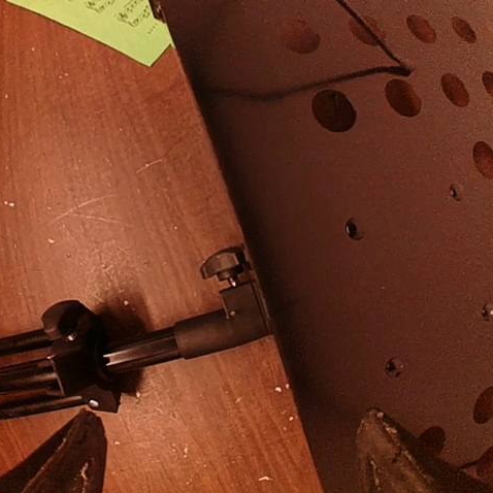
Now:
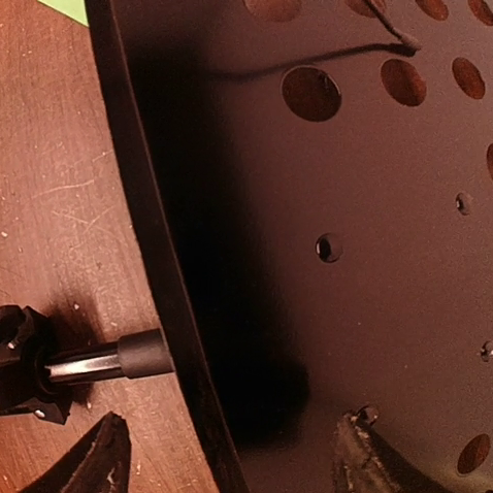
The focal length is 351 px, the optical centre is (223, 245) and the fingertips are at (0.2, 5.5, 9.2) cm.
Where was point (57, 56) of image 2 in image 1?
[94, 78]
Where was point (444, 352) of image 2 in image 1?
[452, 312]
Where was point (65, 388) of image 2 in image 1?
[118, 377]
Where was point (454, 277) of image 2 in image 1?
[455, 251]
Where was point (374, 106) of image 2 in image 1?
[382, 118]
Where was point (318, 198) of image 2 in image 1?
[344, 190]
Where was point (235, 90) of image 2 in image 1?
[276, 109]
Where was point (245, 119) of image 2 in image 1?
[285, 131]
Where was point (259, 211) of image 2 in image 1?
[300, 201]
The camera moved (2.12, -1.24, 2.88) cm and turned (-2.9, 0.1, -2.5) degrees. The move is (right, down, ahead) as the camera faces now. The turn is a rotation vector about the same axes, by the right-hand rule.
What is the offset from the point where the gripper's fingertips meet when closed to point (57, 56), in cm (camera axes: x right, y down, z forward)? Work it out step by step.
Match in image 1: (94, 78)
Lens distortion: too large to triangulate
Depth by eye: about 19.6 cm
Right of the camera: about -11.3 cm
Down from the camera: about -12.9 cm
From the fingertips = (right, down, depth) - fingertips = (-11.3, -12.9, 19.6) - (0.2, 5.5, 9.2) = (-11.5, -18.4, 10.4) cm
Between the fingers? no
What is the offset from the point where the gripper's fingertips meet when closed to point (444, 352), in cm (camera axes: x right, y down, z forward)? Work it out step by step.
Match in image 1: (452, 312)
Lens distortion: significant, but it mostly cancels in the depth
With the camera's turn undone = (452, 312) rotated by (2.9, -0.1, 2.5) degrees = (446, 303)
Shift in y = 303 - 352 = -49 px
Pixels from centre = 303 - 245 = 58 px
Depth = (focal length * move down - pixels from centre * move ahead) / shift = (351 * (-1.24) - 58 * 2.88) / (-49) = (-435.24 - 167.04) / (-49) = -602.28 / (-49) = 12.3 cm
Right of the camera: about 9.3 cm
Down from the camera: about 4.5 cm
From the fingertips = (right, down, depth) - fingertips = (9.3, 4.5, 12.3) - (0.2, 5.5, 9.2) = (9.1, -1.0, 3.1) cm
Between the fingers? no
